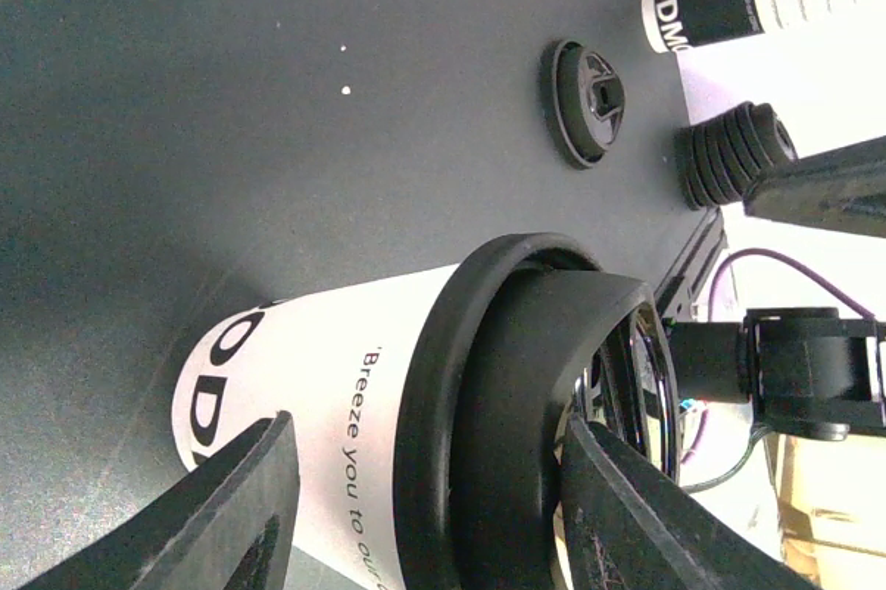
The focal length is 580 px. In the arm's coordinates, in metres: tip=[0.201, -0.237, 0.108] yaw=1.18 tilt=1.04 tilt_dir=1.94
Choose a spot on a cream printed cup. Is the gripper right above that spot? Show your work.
Cream printed cup: at (323, 396)
Where the gripper would land: (429, 451)
Error right in the image: about -0.003 m
Error up in the image: about 0.007 m
Image right, in the arm's axes = (cos(yaw), sin(yaw)) = (cos(1.18), sin(1.18)) = (0.381, 0.925)
Image up, in the arm's axes = (-sin(yaw), cos(yaw)) = (-0.925, 0.381)
Move = error right * image right + error up * image up = -0.003 * (0.381, 0.925) + 0.007 * (-0.925, 0.381) = (-0.008, 0.000) m
Target = tip + move = (0.201, -0.237) + (-0.008, 0.000) = (0.193, -0.237) m
Distance to move = sqrt((-0.008)^2 + 0.000^2) = 0.008 m
Lined up (within 0.02 m)? 0.008 < 0.02, so yes
